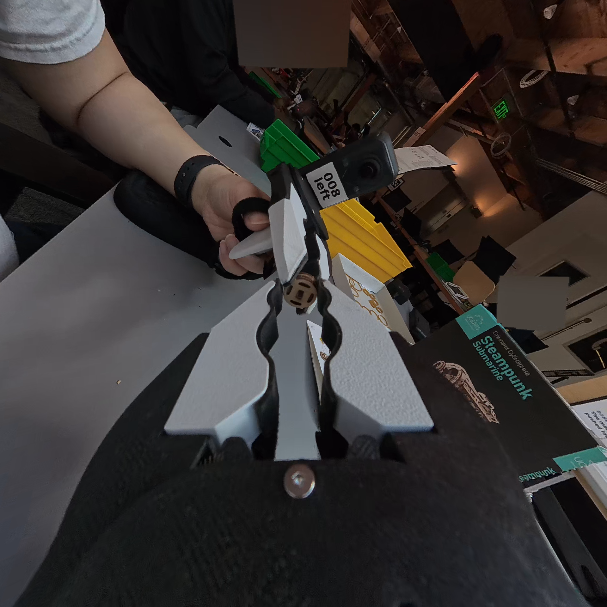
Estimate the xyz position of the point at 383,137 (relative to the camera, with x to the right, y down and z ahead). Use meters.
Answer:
(0.067, -0.139, 0.213)

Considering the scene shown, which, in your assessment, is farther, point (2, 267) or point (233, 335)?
point (2, 267)

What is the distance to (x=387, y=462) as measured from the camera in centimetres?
5.3

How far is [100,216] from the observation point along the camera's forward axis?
0.239 meters

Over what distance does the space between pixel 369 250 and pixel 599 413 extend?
0.432 metres

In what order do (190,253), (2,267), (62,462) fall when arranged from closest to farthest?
(62,462) → (2,267) → (190,253)

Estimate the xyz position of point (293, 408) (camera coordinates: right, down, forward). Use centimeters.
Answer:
(-1.0, 10.3, 25.0)

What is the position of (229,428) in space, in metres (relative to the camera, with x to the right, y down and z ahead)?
(-0.019, 0.032, 0.065)

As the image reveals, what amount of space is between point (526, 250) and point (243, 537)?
597.3 cm

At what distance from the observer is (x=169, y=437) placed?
0.062 m

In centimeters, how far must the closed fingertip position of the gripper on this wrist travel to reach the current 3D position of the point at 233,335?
6.9

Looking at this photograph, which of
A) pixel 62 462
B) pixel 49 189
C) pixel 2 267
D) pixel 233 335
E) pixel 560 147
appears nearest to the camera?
pixel 233 335

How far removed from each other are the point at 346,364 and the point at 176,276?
229 mm

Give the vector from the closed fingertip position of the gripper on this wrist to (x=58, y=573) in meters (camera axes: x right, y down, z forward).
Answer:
(-0.039, 0.058, -0.111)

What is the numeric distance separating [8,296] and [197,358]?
0.167 meters

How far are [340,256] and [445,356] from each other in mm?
271

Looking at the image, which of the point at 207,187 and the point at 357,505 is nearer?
the point at 357,505

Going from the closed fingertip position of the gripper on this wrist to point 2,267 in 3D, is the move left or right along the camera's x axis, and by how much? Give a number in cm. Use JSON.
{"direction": "left", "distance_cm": 23.6}

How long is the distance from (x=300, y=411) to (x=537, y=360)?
16.419 ft

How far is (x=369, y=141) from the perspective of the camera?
21.5 cm

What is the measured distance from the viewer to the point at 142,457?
5.8cm

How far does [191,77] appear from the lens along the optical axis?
771 millimetres

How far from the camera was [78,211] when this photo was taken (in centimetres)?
103.5

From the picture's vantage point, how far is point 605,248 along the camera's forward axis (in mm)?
3650

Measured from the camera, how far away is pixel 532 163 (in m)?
4.772

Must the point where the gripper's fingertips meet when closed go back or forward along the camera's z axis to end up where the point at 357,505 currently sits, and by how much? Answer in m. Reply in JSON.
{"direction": "back", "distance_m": 0.106}
